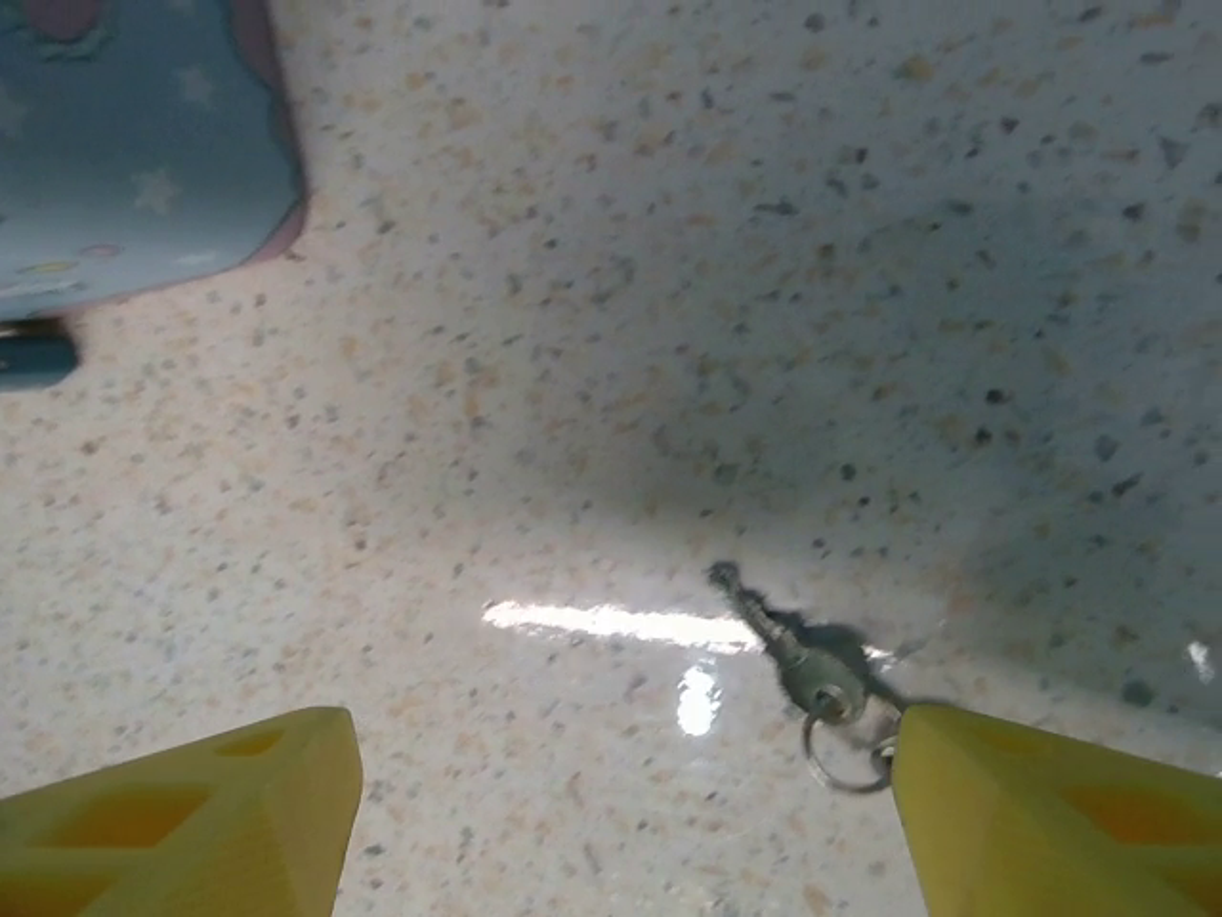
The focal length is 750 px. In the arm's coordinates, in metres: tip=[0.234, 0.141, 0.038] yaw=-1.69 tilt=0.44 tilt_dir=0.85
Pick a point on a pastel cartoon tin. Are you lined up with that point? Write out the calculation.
Pastel cartoon tin: pixel (134, 153)
Spot straight below the gripper: (694, 640)
Error right in the image ≈ -0.069 m
Error up in the image ≈ 0.075 m
Image right, in the arm's axes = (cos(yaw), sin(yaw)) = (cos(-1.69), sin(-1.69)) = (-0.119, -0.993)
Image up, in the arm's axes = (-sin(yaw), cos(yaw)) = (0.993, -0.119)
Move = error right × image right + error up × image up = -0.069 × (-0.119, -0.993) + 0.075 × (0.993, -0.119) = (0.083, 0.060) m
Target = tip + move = (0.234, 0.141) + (0.083, 0.060) = (0.317, 0.201) m
Length of the move = √(0.083² + 0.060²) = 0.102 m
Lined up (within 0.02 m)? 0.102 ≥ 0.02, so no
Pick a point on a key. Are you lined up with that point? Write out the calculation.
Key: pixel (787, 646)
Spot straight below the gripper: (694, 640)
Error right in the image ≈ 0.015 m
Error up in the image ≈ 0.002 m
Image right, in the arm's axes = (cos(yaw), sin(yaw)) = (cos(-1.69), sin(-1.69)) = (-0.119, -0.993)
Image up, in the arm's axes = (-sin(yaw), cos(yaw)) = (0.993, -0.119)
Move = error right × image right + error up × image up = 0.015 × (-0.119, -0.993) + 0.002 × (0.993, -0.119) = (0.000, -0.015) m
Target = tip + move = (0.234, 0.141) + (0.000, -0.015) = (0.234, 0.126) m
Length of the move = √(0.000² + (-0.015)²) = 0.015 m
Lined up (within 0.02 m)? 0.015 < 0.02, so yes
